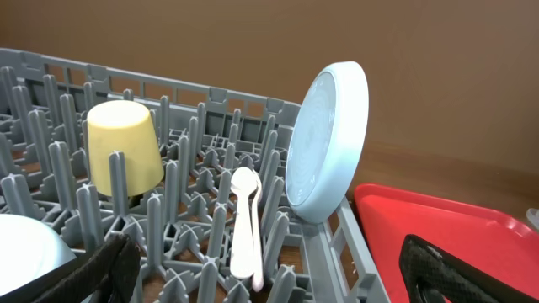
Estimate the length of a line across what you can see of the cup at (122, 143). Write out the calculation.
Real span ≈ 10.2 cm
Endpoints: (117, 100), (130, 196)
Apparent span = √((130 - 117)² + (196 - 100)²) = 97 px
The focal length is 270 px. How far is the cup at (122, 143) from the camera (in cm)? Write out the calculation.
Distance from the camera = focal length · real span / apparent span = 270 · 10.2 / 97 = 28.4 cm
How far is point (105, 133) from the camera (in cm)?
25.2
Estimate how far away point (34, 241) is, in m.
0.151
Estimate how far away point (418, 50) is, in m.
0.543
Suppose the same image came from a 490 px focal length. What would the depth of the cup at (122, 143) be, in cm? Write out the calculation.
Distance from the camera = focal length · real span / apparent span = 490 · 10.2 / 97 = 51.5 cm
